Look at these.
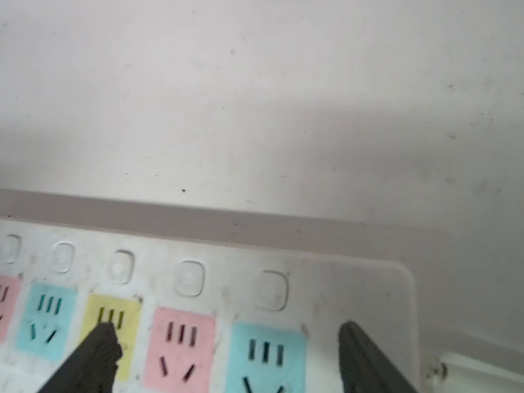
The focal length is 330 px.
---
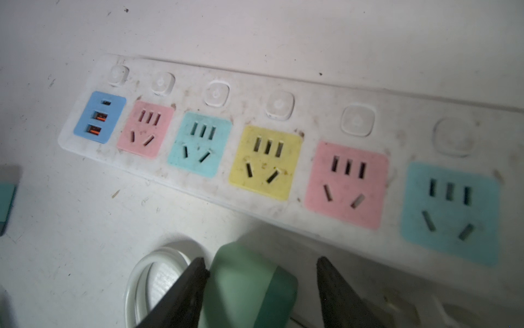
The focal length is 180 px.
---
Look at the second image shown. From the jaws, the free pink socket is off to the right as seen in the photo.
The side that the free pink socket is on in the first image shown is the left.
